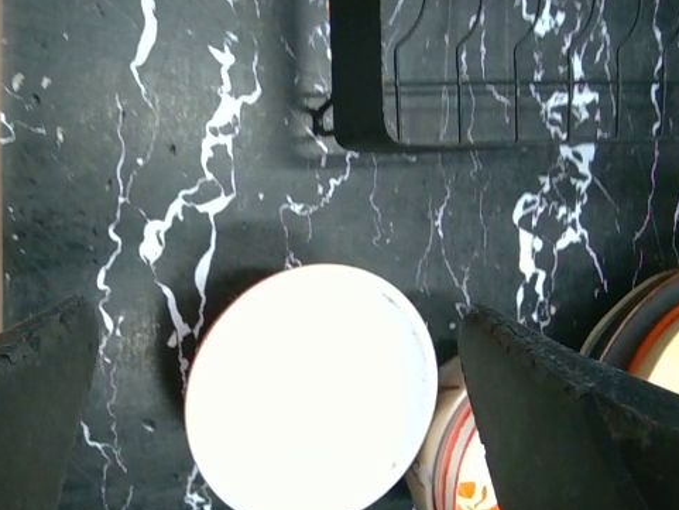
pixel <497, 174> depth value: 0.360 meters
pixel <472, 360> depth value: 0.142 meters
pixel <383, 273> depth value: 0.337 meters
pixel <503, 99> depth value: 0.356 meters
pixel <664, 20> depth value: 0.398 meters
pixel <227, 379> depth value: 0.251 meters
